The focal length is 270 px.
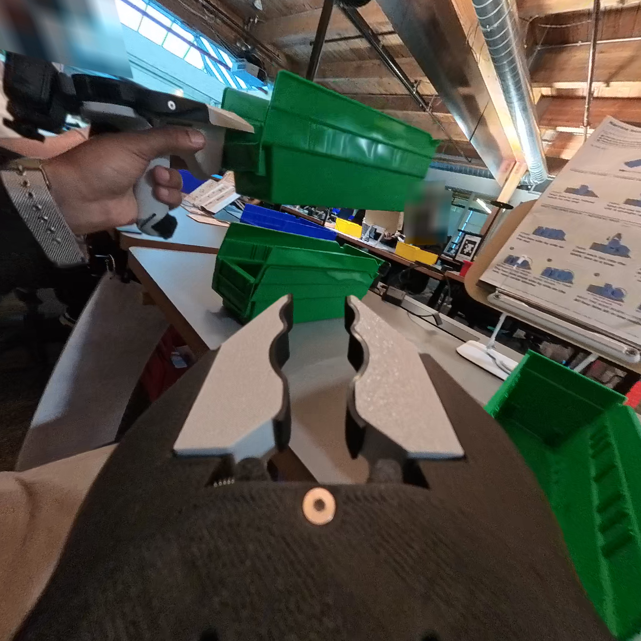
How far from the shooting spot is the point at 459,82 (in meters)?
3.266

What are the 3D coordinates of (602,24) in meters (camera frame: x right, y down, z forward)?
(2.968, -3.119, 2.834)

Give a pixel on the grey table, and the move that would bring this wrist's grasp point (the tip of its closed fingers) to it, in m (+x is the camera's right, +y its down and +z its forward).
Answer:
(180, 277), offset (-0.245, -0.061, 0.318)

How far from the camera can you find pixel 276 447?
74 mm

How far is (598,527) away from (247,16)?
7.406 metres

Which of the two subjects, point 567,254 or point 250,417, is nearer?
point 250,417

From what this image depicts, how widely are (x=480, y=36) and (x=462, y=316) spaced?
301.6cm

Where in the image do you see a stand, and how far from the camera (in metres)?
(572, 242), 0.479 metres

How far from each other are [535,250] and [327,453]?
538mm

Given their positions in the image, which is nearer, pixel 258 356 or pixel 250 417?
pixel 250 417

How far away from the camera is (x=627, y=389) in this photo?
1.552 metres

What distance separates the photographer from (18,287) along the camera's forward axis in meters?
0.276

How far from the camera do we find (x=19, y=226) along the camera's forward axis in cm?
20.4

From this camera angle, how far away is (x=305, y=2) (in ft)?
13.211

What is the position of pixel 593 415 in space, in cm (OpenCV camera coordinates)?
(34.0, 11.8, 33.5)

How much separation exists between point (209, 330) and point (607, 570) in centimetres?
39.7

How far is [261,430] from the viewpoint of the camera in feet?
0.222

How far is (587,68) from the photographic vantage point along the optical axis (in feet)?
10.220

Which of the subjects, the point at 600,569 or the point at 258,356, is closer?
the point at 258,356
